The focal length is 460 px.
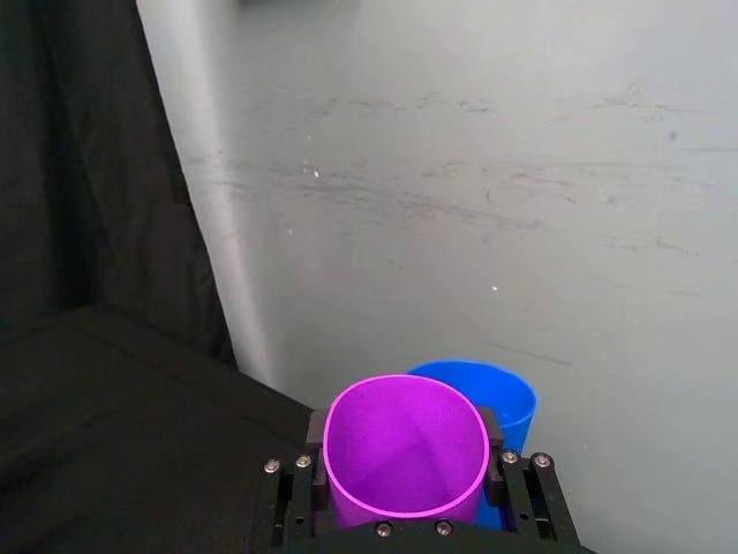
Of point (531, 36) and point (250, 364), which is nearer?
point (531, 36)

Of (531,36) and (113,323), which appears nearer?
(531,36)

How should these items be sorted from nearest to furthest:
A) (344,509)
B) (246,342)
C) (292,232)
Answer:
(344,509) → (292,232) → (246,342)

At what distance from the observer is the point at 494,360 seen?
678 mm

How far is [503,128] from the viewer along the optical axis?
0.548m

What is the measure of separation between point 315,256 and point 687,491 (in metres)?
0.648

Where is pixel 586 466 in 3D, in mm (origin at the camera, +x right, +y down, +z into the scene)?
(314, 272, 648)

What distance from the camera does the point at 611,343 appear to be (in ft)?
1.836

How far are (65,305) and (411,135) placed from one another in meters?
0.636

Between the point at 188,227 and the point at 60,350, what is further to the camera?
the point at 188,227

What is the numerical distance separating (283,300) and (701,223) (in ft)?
2.376

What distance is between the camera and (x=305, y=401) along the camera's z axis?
1056 millimetres

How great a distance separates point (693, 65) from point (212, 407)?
0.591 metres

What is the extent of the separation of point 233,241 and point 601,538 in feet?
2.795

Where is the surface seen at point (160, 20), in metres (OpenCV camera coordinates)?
(-0.363, -0.451, 0.788)

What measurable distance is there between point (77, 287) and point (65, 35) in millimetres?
402

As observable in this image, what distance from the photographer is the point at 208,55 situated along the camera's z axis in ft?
2.690

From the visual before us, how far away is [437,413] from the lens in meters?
0.163

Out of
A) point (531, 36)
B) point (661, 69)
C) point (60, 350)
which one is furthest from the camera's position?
point (60, 350)

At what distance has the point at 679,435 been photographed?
0.550 meters

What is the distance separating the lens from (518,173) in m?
0.557

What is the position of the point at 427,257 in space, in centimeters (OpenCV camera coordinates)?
(8.9, -3.0, 68.5)

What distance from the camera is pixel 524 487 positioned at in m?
0.131
